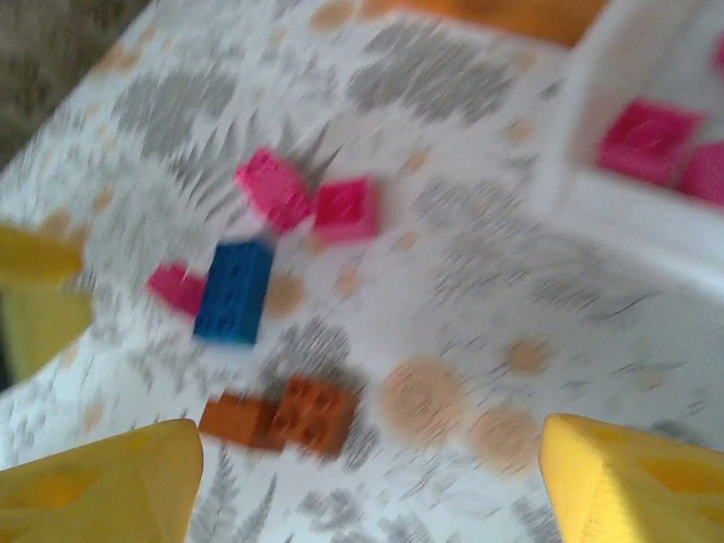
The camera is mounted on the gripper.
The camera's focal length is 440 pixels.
Interpolating halfway from the blue brick at (232, 304) toward the small magenta brick at (345, 206), is the new point to the right or left of where you started? -> right
Plotting raw top-origin pixel (x, y) centers on a standard y-up chart, which point sits nearer the chart's top, the orange-brown brick at (315, 413) or the blue brick at (232, 304)? -> the orange-brown brick
With the camera turned upside down around its lens axis, which side of the small magenta brick at (345, 206) would the blue brick at (232, 304) be on, left or right? -> right
In top-left-origin pixel coordinates, is the y of the orange-brown brick at (315, 413) minus the y of the small magenta brick at (345, 206) positive or negative? -> positive
